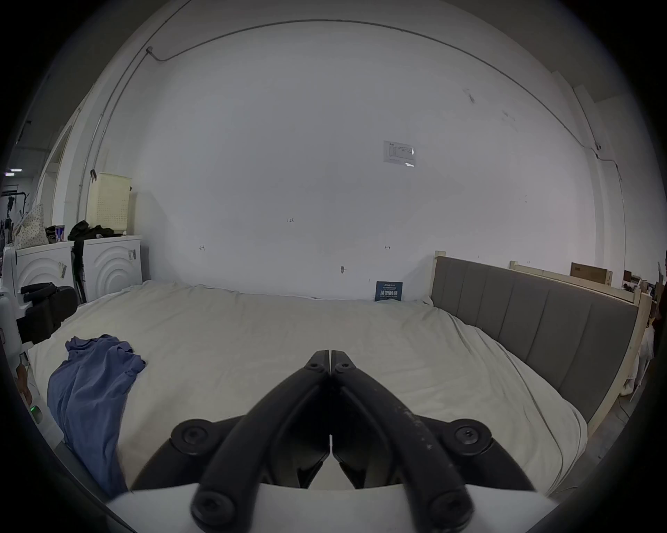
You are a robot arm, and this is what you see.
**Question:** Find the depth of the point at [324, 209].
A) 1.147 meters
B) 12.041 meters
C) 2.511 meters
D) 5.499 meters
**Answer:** A) 1.147 meters

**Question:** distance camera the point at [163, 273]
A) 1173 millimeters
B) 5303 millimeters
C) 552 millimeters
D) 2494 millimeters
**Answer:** A) 1173 millimeters

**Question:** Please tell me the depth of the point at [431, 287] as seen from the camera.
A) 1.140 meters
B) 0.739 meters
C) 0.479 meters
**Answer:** A) 1.140 meters

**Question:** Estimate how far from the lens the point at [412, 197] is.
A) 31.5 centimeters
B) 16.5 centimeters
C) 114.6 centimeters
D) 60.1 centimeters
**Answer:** C) 114.6 centimeters

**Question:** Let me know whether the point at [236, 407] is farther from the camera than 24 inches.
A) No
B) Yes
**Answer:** A) No

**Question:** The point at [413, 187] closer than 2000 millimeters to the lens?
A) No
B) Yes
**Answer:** B) Yes

